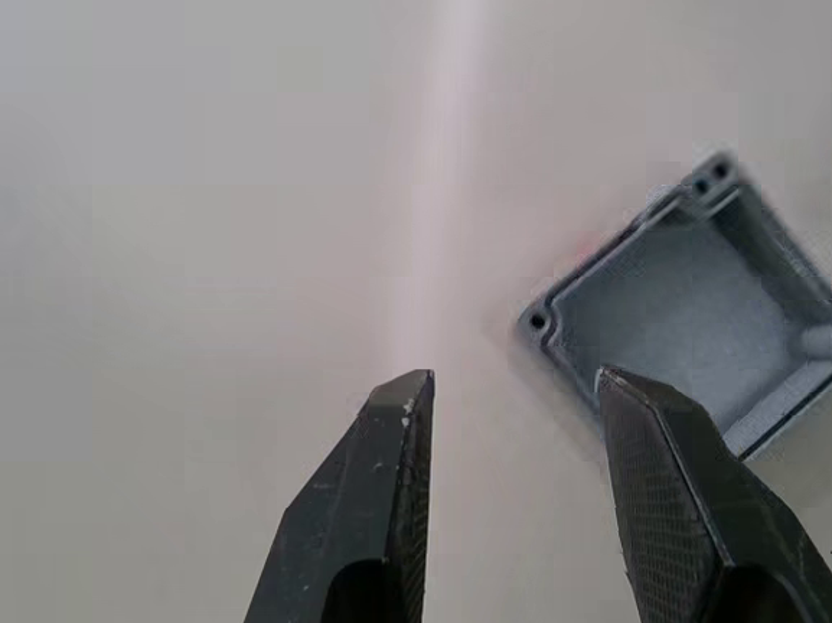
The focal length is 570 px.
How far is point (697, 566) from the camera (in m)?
0.060
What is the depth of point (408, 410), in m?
0.075
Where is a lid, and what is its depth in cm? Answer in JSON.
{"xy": [694, 326], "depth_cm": 16.5}
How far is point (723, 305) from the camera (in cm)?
16.6
